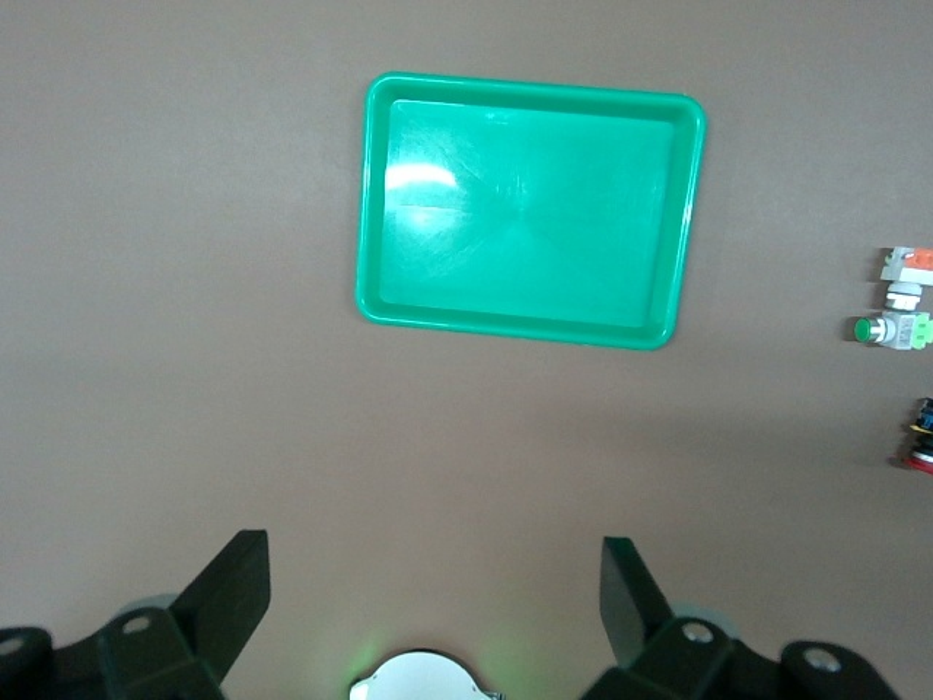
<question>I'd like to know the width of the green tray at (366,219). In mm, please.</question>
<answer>338 mm</answer>
